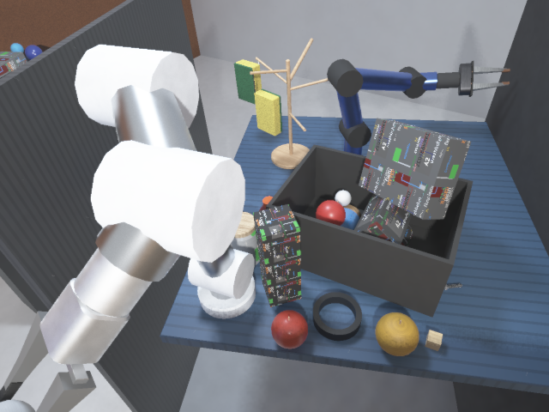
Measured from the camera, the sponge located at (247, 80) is 1129 mm away.
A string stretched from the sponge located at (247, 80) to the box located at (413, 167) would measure 596 mm.
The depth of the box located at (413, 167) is 755 mm.
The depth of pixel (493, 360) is 715 mm.
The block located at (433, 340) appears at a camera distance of 726 mm.
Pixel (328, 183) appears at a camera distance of 1032 mm.
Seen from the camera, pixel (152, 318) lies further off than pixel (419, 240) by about 248 mm.
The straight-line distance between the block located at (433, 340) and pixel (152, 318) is 832 mm.
